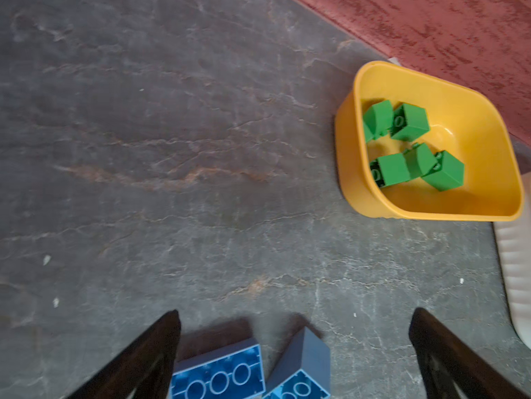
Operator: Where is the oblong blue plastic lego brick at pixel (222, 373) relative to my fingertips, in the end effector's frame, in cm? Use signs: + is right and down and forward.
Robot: -5.3, +10.6, +3.8
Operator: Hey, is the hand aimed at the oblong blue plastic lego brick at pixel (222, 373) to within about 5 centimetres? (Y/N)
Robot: N
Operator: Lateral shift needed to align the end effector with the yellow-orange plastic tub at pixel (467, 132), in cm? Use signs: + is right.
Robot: +26.2
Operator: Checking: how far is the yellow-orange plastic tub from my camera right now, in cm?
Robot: 35.0
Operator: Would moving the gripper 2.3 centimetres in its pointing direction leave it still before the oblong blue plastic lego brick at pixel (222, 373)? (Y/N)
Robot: Y
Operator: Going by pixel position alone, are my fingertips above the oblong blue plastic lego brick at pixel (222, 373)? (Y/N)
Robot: Y
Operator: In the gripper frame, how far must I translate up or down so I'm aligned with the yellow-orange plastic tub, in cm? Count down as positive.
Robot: -0.2
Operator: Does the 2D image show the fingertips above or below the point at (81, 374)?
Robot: above
